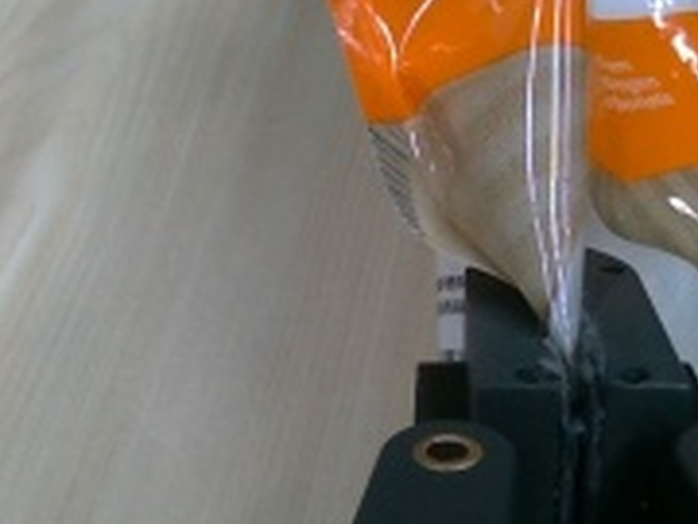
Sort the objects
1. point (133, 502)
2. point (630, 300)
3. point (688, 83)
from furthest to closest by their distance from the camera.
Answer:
point (133, 502) → point (688, 83) → point (630, 300)

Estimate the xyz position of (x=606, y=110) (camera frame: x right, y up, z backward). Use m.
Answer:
(0.038, 0.022, -0.118)

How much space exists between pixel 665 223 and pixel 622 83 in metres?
0.02

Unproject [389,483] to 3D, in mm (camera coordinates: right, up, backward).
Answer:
(3, -18, -68)

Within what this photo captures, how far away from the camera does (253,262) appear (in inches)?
8.01

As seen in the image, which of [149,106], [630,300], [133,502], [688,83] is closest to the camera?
[630,300]

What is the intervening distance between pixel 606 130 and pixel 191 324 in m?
0.11

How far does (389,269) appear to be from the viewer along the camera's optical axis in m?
0.20

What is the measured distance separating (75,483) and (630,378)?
5.06 inches

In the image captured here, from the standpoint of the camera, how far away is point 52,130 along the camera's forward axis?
0.23 metres

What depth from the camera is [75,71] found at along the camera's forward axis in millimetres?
245

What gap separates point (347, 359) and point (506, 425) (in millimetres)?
109

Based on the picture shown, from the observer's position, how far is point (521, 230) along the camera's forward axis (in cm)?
9.6

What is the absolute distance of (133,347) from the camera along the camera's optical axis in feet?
0.63

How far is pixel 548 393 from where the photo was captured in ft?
0.26

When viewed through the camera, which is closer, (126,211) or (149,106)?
(126,211)

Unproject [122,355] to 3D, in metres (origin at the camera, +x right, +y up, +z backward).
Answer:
(-0.048, -0.020, -0.191)

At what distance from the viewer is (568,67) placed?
3.75 inches

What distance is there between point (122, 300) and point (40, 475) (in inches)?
1.65

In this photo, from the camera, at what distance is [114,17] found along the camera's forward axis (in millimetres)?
258

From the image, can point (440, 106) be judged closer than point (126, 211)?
Yes

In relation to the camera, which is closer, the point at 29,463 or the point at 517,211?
the point at 517,211

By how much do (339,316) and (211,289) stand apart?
31 millimetres
